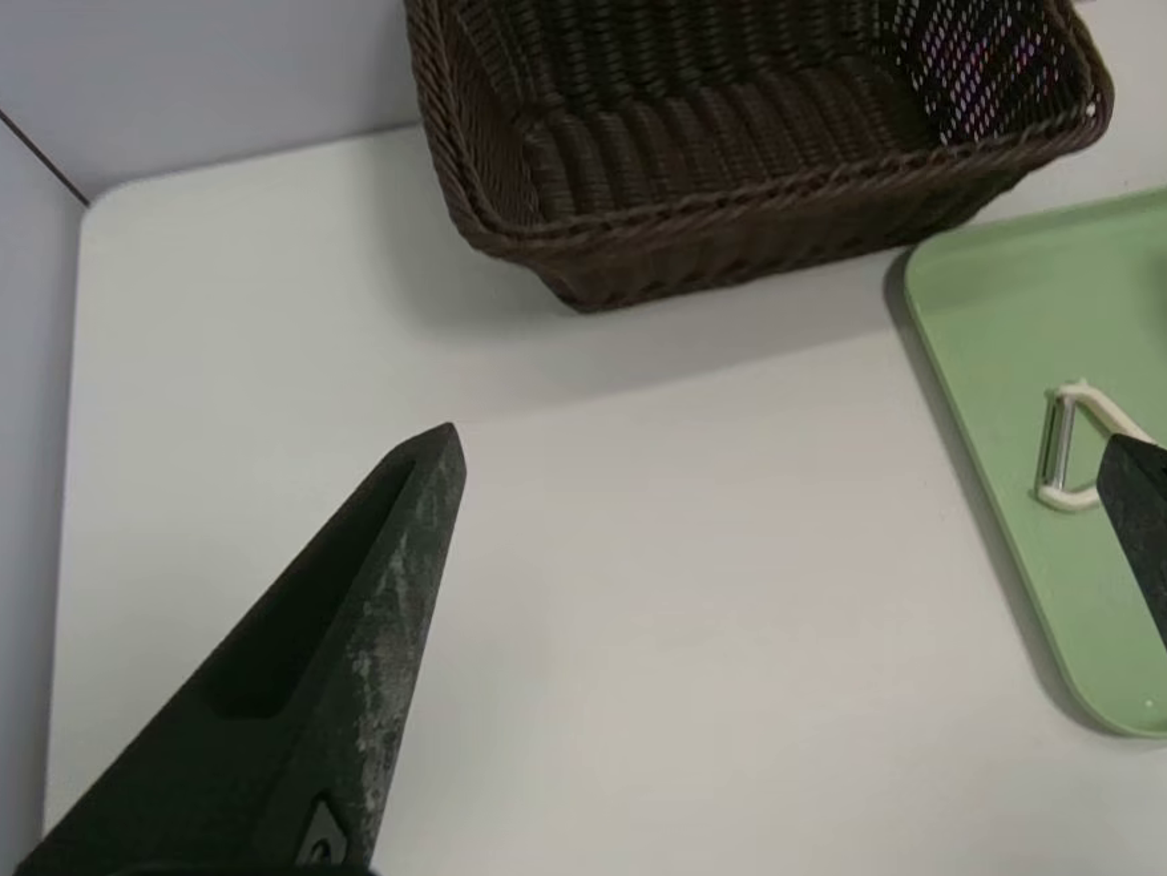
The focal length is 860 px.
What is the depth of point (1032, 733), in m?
0.359
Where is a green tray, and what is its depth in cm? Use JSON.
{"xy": [1094, 294], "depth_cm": 45.0}
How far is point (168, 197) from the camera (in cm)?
49.1
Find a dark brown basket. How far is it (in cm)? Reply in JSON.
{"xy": [693, 144], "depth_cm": 48.9}
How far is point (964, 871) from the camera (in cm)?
33.8
